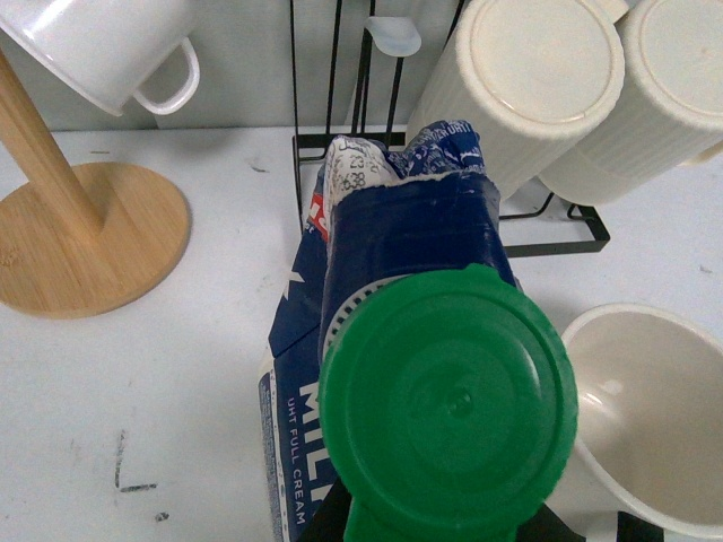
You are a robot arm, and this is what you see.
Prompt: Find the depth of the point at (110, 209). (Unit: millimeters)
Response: That's 299 mm.

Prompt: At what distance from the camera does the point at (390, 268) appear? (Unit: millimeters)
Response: 68 mm, roughly.

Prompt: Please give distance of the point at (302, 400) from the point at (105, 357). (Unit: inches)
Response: 7.3 in

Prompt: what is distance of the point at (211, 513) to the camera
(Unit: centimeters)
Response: About 21.5 cm from the camera.

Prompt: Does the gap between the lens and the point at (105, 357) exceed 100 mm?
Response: Yes.

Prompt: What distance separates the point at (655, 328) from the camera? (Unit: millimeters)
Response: The point at (655, 328) sits about 201 mm away.

